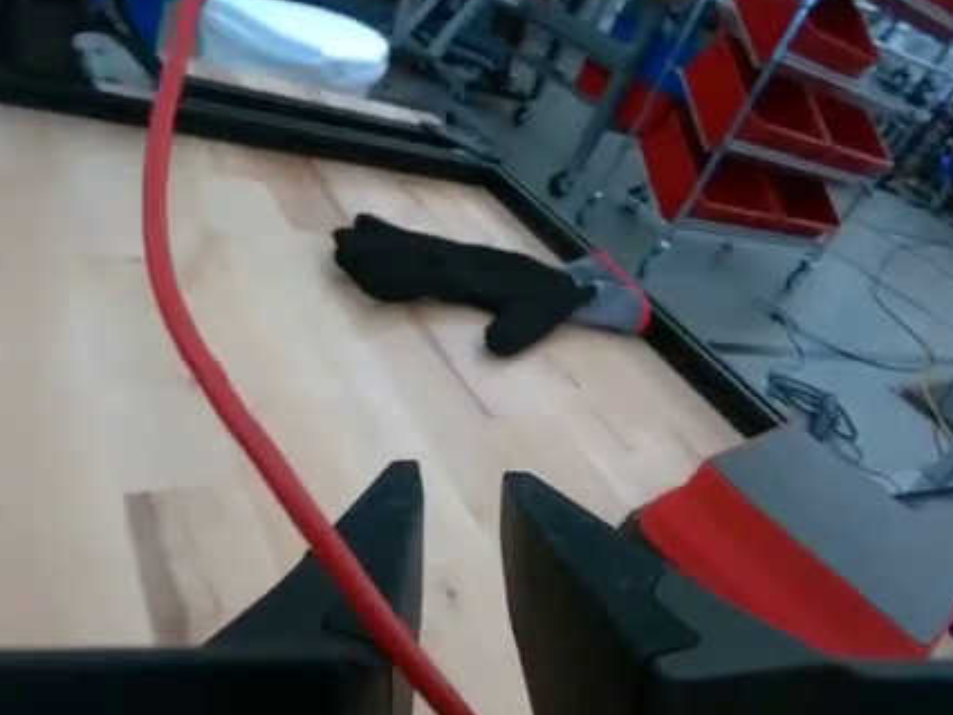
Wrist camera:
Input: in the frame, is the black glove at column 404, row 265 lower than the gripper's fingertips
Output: no
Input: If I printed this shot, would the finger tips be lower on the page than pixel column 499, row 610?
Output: no
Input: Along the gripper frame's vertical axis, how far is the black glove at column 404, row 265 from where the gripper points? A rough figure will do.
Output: down by 3 cm
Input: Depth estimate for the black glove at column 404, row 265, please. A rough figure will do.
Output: approx. 42 cm
